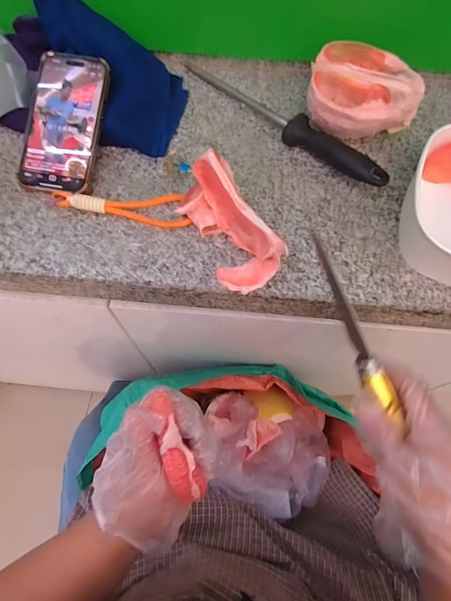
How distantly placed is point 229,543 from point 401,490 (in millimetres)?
298

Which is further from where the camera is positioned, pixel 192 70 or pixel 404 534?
pixel 192 70

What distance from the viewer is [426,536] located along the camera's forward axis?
24.6 centimetres

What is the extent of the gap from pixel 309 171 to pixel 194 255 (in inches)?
6.49

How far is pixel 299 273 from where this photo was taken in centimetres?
33.9

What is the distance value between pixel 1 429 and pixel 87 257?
931mm

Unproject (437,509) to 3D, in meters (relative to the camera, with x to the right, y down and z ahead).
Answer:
(0.145, 0.142, 0.239)

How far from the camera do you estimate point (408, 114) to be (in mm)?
369

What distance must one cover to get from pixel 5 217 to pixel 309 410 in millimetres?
521

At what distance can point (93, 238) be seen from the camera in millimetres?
351

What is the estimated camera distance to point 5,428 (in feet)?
3.31

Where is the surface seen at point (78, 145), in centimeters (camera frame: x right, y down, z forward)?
(-15.1, -15.9, 36.1)

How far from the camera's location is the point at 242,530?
0.46 m

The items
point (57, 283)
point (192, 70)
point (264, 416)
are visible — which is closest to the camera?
point (57, 283)

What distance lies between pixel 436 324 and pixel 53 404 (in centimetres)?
105.5

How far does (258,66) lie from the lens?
17.93 inches

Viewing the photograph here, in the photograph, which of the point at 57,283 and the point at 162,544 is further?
the point at 57,283

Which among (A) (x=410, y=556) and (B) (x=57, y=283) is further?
(B) (x=57, y=283)

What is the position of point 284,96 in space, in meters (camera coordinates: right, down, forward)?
(0.073, -0.252, 0.435)

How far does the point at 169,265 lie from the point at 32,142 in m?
0.19

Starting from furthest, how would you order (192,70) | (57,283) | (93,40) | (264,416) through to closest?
(264,416), (192,70), (93,40), (57,283)

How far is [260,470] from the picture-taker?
22.99 inches

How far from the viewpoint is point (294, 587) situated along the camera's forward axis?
0.41 meters
